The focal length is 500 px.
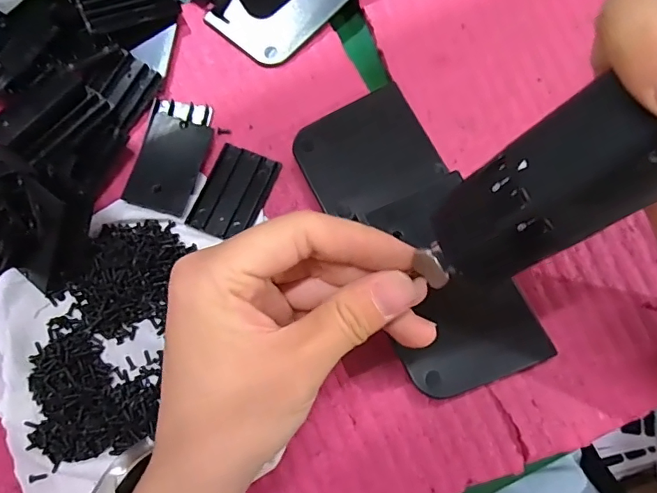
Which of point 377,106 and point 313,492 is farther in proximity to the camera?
point 377,106

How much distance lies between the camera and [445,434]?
252 mm

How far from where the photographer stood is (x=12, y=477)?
0.789 ft

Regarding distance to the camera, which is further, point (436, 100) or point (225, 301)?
point (436, 100)

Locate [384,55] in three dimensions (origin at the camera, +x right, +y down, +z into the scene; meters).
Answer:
(0.033, -0.114, 0.310)

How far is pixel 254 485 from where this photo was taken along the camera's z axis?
24.2cm

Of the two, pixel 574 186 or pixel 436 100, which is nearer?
pixel 574 186

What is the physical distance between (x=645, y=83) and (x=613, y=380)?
19.7cm

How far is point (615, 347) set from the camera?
10.50 inches

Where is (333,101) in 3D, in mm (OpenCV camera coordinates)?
(3, -85, 302)

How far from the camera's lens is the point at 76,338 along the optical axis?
254 millimetres

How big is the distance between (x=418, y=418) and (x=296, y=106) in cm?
18.8

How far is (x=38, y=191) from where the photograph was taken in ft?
0.792

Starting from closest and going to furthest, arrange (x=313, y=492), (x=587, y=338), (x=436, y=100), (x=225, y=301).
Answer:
(x=225, y=301)
(x=313, y=492)
(x=587, y=338)
(x=436, y=100)

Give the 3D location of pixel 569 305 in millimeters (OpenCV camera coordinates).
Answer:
(127, 32, 270)

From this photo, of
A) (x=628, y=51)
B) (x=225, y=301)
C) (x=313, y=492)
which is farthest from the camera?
(x=313, y=492)

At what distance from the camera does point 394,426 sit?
0.252m

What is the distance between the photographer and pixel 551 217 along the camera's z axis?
0.138 metres

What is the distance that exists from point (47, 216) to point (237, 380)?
0.488 ft

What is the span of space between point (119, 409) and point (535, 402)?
0.211m

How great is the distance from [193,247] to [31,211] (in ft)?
0.266

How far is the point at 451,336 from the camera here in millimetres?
245

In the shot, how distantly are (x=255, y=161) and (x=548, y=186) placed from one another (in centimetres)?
18.2
